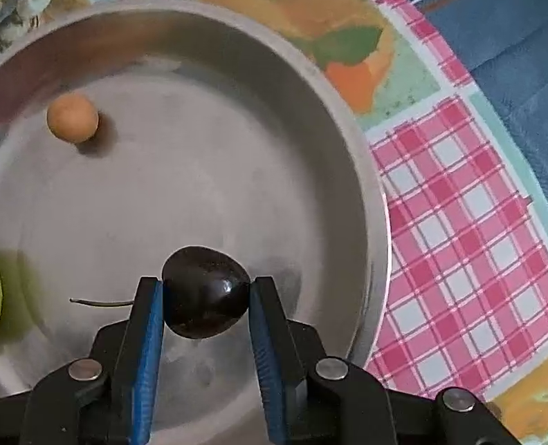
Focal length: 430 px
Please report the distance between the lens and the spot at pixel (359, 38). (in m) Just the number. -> 0.190
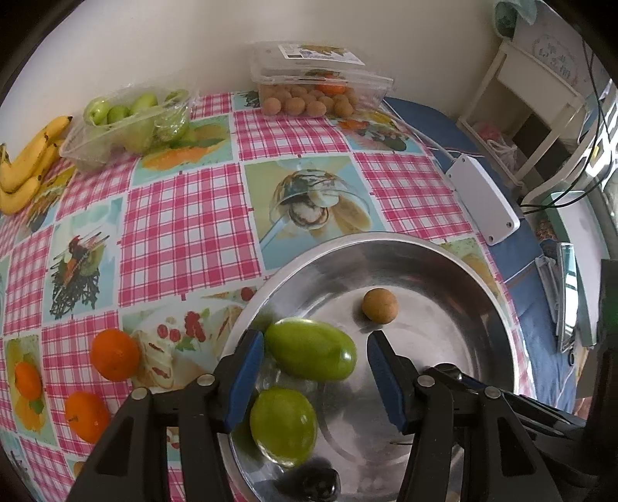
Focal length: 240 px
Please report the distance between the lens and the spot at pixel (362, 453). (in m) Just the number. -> 0.128
